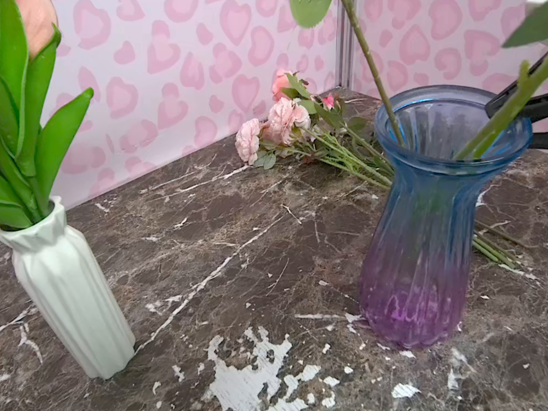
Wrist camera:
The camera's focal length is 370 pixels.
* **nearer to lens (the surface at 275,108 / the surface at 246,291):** The surface at 246,291.
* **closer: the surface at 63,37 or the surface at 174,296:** The surface at 174,296.
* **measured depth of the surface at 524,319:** 0.389 m.
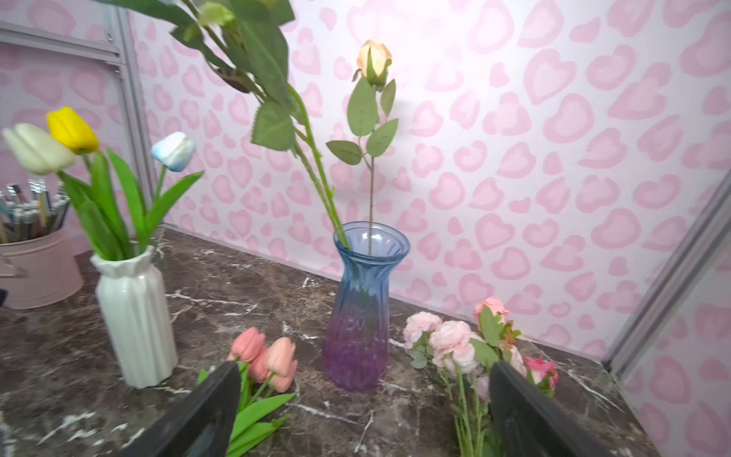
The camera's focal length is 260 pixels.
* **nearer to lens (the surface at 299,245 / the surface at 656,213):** The surface at 656,213.
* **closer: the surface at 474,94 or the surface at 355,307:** The surface at 355,307.
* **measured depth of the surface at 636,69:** 0.389 m.
